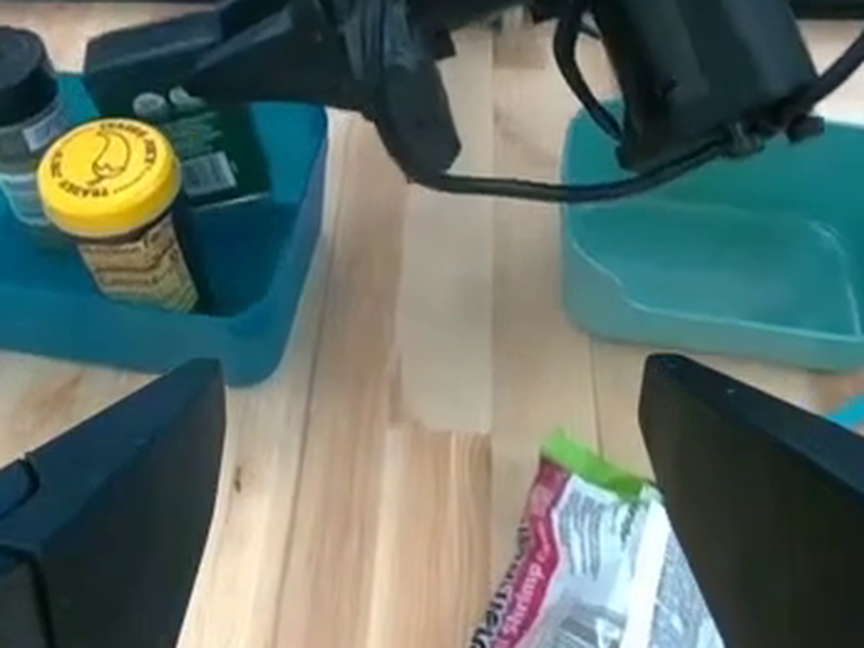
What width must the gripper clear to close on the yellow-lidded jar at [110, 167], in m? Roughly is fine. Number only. 0.04
